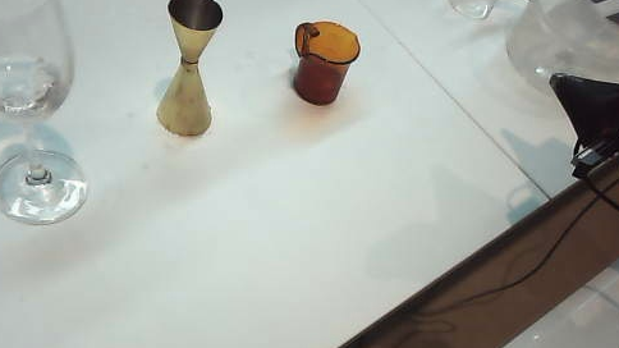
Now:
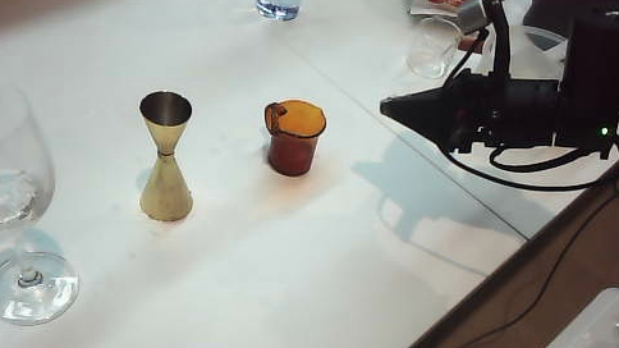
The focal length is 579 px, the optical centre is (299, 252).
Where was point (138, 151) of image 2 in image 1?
[159, 58]
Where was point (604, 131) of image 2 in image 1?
moved
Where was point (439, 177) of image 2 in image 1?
[468, 124]
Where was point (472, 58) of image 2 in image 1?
[519, 2]
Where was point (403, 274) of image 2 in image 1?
[419, 219]
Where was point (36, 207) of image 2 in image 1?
[52, 100]
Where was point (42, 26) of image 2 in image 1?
out of view
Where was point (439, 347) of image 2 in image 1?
[435, 301]
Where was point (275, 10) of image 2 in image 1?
out of view
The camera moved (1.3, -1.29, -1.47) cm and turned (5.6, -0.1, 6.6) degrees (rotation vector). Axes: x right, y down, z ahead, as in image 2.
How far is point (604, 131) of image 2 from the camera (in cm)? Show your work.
Same point in image 1: it moved, so can't triangulate
Estimated depth ≈ 47.9 cm
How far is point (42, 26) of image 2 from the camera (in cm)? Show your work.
Same point in image 1: out of view, so can't triangulate
Estimated depth ≈ 72.5 cm
